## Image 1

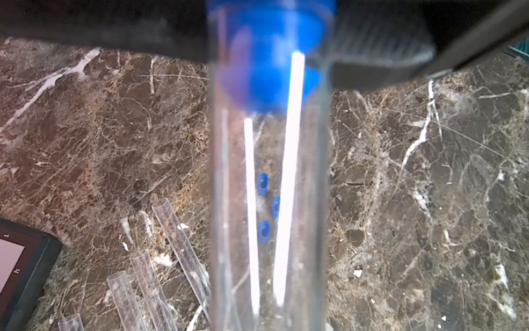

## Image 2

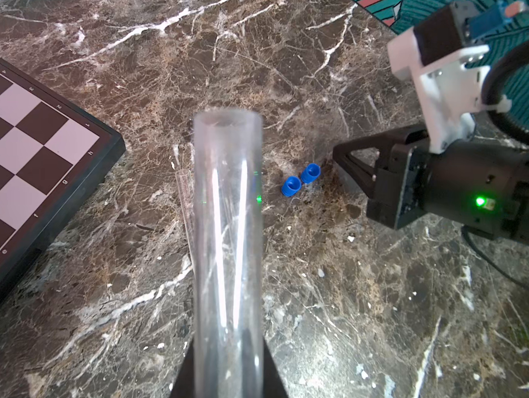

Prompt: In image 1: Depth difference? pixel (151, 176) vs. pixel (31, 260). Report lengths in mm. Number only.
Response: 69

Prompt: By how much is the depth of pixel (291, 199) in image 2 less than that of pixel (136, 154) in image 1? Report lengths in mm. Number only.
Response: 50

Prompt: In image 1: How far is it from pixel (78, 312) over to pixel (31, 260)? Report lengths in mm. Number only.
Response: 52

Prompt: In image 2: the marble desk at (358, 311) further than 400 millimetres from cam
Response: no

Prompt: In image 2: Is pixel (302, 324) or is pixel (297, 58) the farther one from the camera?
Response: pixel (297, 58)

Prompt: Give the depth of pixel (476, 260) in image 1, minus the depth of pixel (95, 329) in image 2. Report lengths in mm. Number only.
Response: 145

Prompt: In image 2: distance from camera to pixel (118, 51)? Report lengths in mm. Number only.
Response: 282

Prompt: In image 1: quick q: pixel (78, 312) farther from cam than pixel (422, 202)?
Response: no

